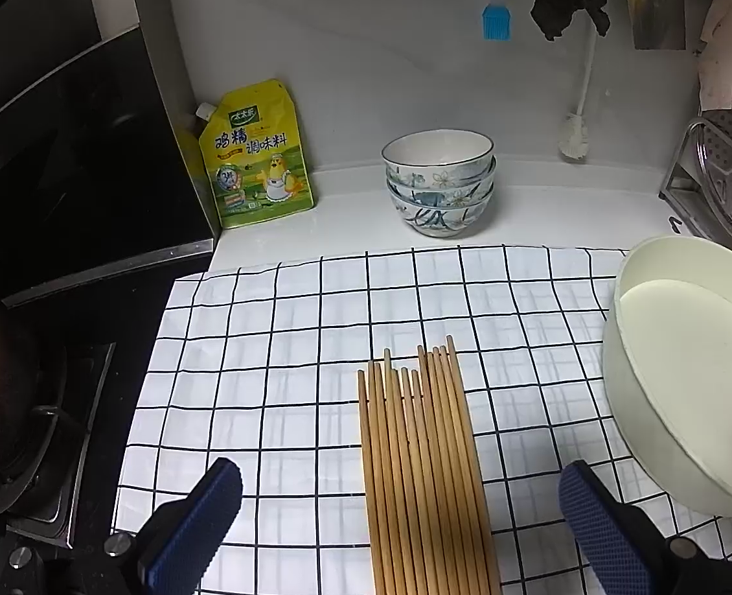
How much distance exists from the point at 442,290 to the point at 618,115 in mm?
378

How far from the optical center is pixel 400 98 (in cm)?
44.3

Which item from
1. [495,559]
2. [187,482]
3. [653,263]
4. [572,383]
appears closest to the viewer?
[495,559]

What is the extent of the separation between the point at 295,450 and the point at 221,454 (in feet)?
0.21

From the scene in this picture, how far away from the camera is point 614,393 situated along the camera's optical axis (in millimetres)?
265

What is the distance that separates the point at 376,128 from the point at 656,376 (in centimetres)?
42.1

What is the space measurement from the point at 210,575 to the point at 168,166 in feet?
1.35

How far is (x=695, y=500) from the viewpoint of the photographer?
0.617 ft

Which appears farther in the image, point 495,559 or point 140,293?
point 140,293

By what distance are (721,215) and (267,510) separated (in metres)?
0.64

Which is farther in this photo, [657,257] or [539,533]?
[657,257]

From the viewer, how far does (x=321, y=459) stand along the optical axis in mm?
287

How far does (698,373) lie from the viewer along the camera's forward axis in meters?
0.27

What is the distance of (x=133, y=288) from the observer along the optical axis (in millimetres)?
459

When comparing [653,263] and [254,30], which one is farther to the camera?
[254,30]

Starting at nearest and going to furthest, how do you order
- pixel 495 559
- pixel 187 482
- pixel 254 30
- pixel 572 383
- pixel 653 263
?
pixel 495 559, pixel 187 482, pixel 572 383, pixel 653 263, pixel 254 30

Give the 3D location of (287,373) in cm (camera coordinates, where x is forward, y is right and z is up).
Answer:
(34.3, -7.0, -6.6)

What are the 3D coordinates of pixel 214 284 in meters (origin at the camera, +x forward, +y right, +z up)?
(0.416, -0.167, 0.017)

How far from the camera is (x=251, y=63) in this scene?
15.71 inches

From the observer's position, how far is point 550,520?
9.15 inches

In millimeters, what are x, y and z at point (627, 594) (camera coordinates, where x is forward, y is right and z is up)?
(51, 54, -60)

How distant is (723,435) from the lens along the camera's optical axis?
0.22 m

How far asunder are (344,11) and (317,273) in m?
0.30
